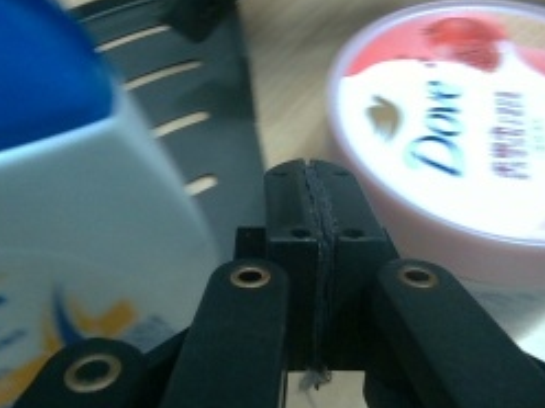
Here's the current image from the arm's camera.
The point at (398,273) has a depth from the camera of 8 centimeters.
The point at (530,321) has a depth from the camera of 15 centimeters.
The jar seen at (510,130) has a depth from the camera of 13 centimeters.
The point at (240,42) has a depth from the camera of 26 centimeters.
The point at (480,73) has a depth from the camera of 14 centimeters.
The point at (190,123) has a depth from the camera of 23 centimeters.
